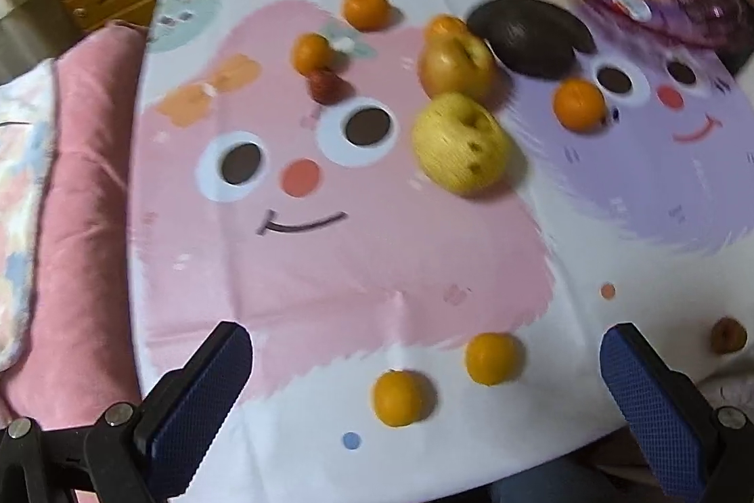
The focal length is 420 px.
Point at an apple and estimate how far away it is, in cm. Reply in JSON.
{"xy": [455, 62], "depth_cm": 30.0}
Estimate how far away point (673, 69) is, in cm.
38.3
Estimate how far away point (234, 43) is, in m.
0.385
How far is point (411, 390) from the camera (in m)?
0.240
